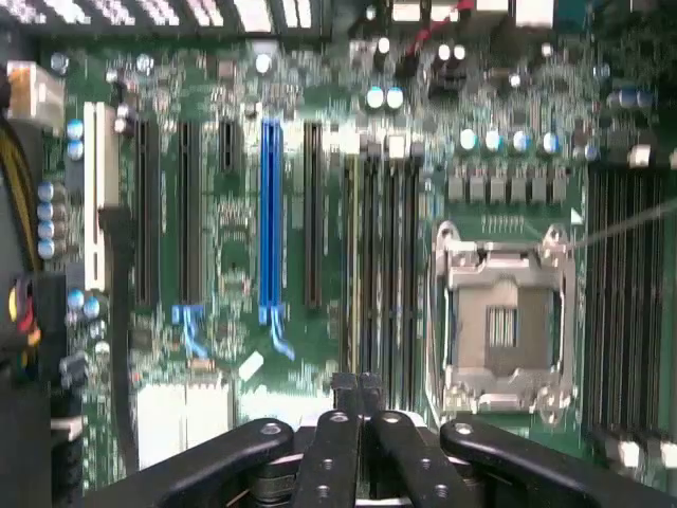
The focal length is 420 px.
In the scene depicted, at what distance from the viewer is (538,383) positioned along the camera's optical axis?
0.209m

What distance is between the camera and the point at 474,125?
0.687 ft

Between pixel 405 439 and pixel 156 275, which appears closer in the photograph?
pixel 405 439

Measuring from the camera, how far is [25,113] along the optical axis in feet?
0.596

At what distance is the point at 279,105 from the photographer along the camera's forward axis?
20.8cm

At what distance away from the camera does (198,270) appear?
0.684ft

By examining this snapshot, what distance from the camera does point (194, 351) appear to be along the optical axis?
21.0cm

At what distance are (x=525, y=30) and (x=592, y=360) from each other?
16.3cm

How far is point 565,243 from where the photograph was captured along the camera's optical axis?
0.692 ft

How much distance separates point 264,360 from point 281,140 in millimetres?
111

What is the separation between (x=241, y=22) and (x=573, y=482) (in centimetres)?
21.1

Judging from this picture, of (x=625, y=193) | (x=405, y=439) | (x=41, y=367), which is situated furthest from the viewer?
(x=625, y=193)

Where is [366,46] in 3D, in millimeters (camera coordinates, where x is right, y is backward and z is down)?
(15, -208, -107)

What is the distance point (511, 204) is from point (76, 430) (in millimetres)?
246

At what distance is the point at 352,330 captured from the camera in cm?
20.9

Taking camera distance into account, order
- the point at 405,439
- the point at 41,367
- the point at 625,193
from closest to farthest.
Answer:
the point at 405,439, the point at 41,367, the point at 625,193

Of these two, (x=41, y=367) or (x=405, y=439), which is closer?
(x=405, y=439)

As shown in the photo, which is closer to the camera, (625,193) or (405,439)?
(405,439)

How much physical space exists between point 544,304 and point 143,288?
0.655 feet

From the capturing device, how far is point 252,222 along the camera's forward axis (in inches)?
8.23

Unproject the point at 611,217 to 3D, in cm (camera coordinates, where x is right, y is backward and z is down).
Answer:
(14.0, -21.0, -2.1)

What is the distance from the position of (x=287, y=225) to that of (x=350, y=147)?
0.050 meters

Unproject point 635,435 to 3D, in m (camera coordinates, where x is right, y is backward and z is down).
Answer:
(0.149, -0.206, 0.088)
